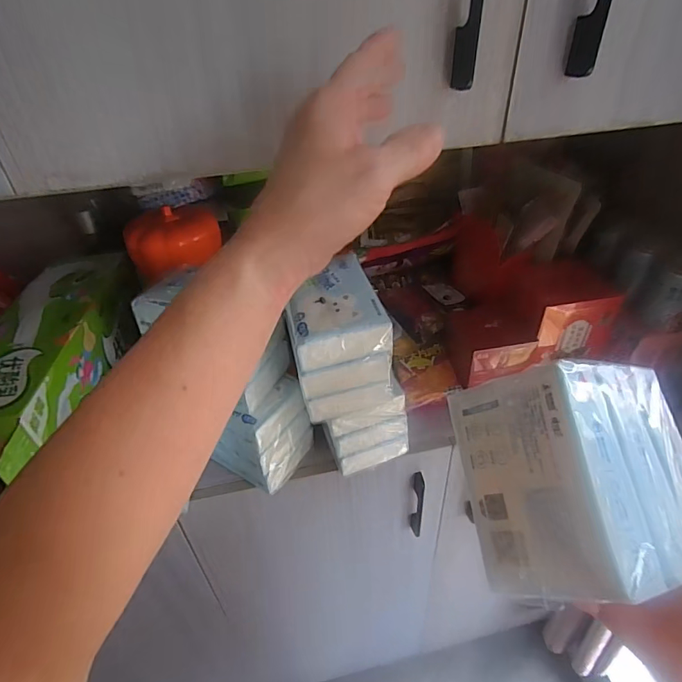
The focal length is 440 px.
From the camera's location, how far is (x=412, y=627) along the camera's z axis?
2.644 feet

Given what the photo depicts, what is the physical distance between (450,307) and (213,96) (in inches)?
20.71

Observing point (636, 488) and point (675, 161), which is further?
point (675, 161)

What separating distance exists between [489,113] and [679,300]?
1.387 ft

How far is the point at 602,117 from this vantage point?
1.243 ft

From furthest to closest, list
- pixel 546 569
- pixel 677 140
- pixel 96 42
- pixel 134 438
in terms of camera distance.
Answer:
pixel 677 140 > pixel 96 42 > pixel 546 569 > pixel 134 438

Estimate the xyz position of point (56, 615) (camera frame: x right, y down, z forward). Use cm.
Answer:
(-10.6, 10.3, 16.5)

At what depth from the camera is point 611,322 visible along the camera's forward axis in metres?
0.67

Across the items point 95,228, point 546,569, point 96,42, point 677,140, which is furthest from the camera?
point 95,228

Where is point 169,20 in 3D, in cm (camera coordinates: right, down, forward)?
(-11.0, -20.6, 28.5)

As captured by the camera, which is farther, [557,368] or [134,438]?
[557,368]

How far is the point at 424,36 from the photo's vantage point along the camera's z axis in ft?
1.05

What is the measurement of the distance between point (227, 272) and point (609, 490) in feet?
0.79

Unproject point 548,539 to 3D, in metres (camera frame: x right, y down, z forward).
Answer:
(0.123, 0.117, 0.261)

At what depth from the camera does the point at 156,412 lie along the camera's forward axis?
184 mm

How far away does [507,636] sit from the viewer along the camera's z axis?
1114 mm

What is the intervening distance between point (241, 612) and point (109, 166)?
716mm

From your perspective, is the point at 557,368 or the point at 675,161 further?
the point at 675,161

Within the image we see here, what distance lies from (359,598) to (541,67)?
0.81m

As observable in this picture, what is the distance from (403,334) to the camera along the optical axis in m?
0.75

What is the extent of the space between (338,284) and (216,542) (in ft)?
1.42

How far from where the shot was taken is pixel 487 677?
3.479ft

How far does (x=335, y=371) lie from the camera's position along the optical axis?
0.46 meters
